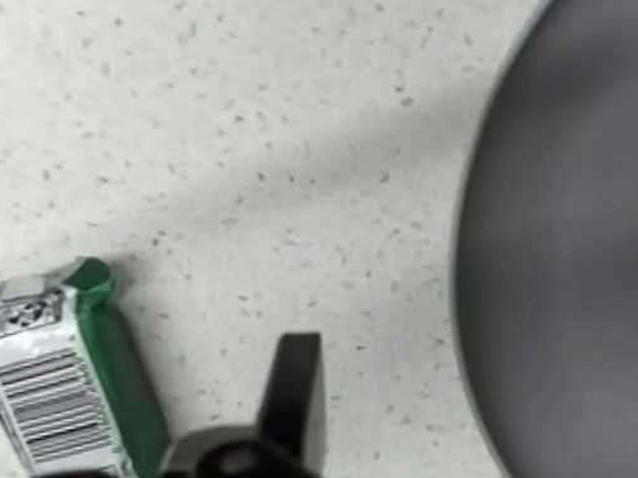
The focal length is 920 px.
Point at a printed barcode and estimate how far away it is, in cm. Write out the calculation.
Pixel: (51, 398)
Edge pixels: (12, 421), (97, 393)
Size in pixels = √((97 − 12)² + (421 − 393)²) = 89 px
Actual size ≈ 2.7 cm
Distance = focal length × actual size ÷ size in pixels = 920 × 2.7 ÷ 89 = 27.9 cm
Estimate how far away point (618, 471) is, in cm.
29.9
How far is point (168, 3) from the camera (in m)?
0.26
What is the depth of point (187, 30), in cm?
26.2
